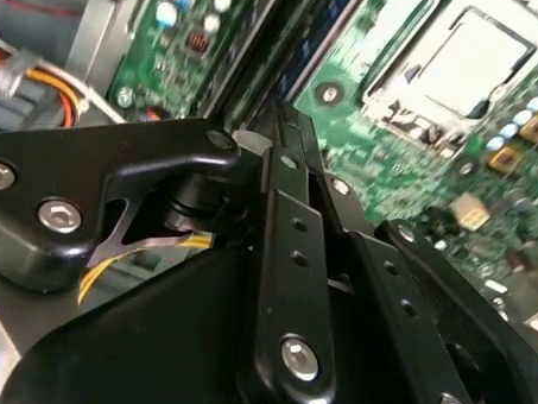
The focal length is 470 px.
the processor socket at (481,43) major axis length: 6.5 cm
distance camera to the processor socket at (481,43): 17.6 cm
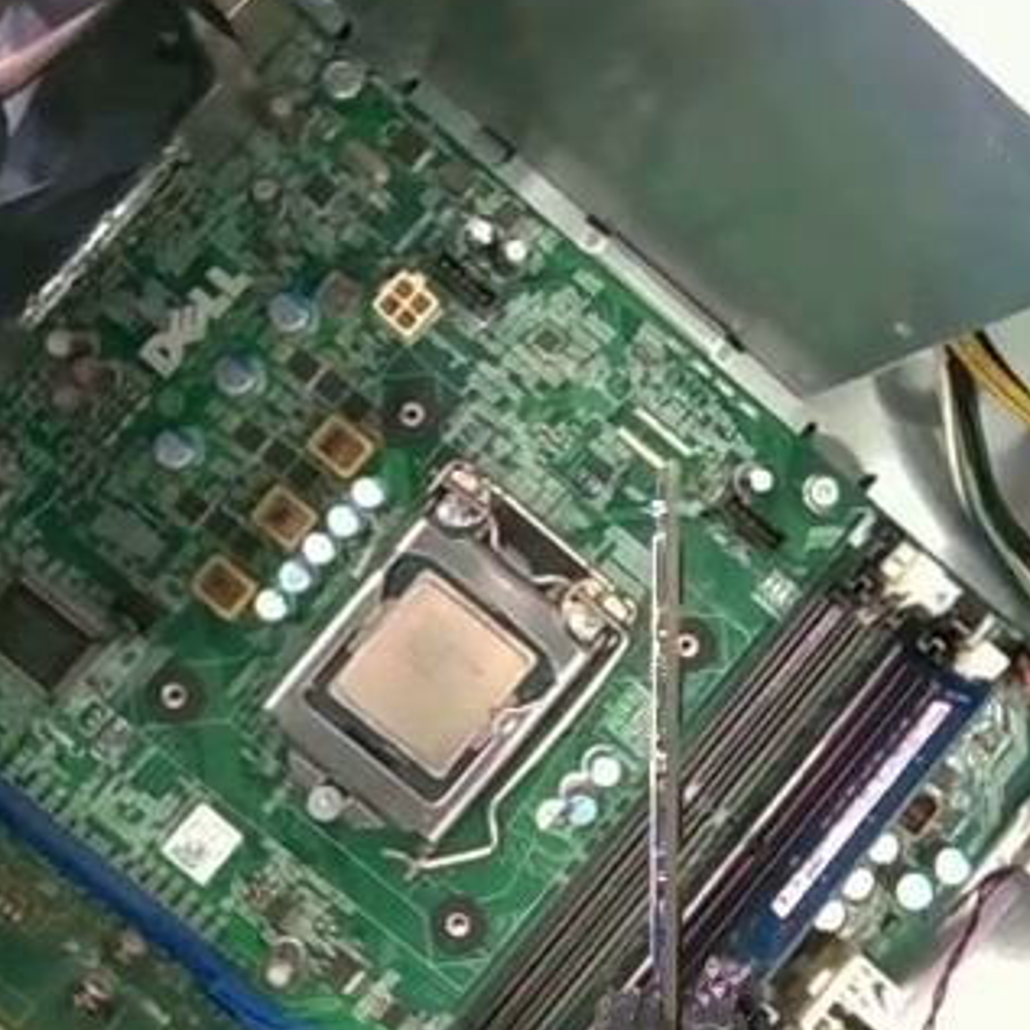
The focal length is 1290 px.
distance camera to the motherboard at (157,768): 26.1 cm
